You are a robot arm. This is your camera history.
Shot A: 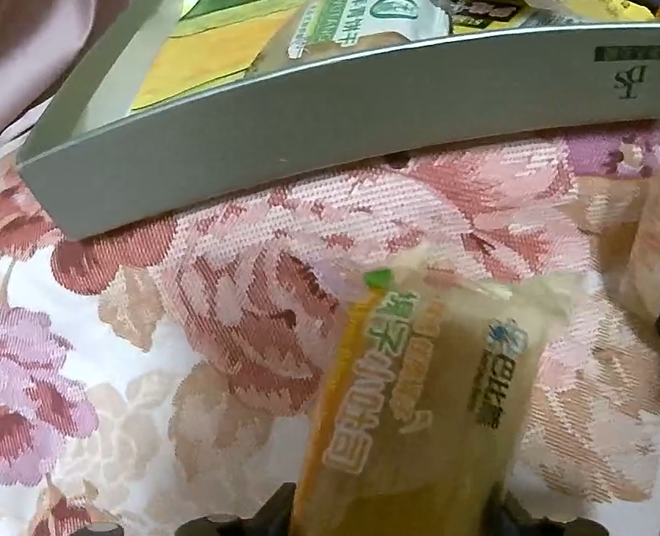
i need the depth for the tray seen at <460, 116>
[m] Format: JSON {"value_m": 0.147}
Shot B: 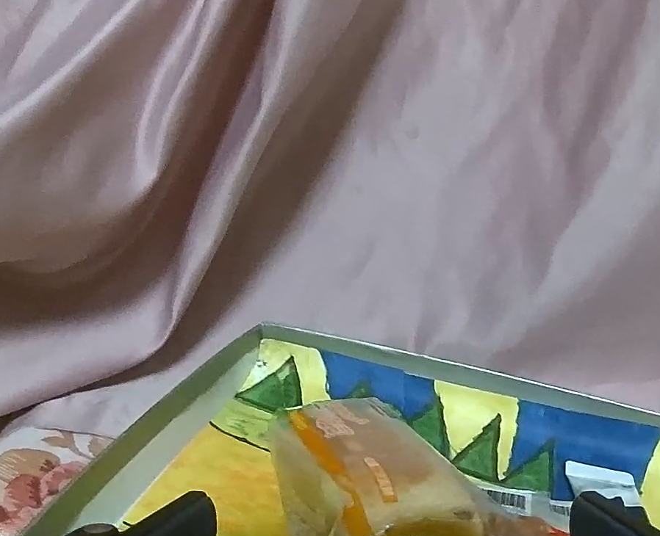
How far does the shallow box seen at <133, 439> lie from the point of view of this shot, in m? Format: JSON {"value_m": 0.237}
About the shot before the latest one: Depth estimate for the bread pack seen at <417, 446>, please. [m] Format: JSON {"value_m": 0.111}
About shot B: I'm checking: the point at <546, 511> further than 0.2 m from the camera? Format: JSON {"value": true}
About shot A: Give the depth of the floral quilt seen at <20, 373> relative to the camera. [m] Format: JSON {"value_m": 0.196}
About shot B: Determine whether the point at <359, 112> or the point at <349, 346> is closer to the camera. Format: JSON {"value": "point at <349, 346>"}
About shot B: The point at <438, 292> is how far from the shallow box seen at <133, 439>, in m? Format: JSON {"value_m": 0.243}
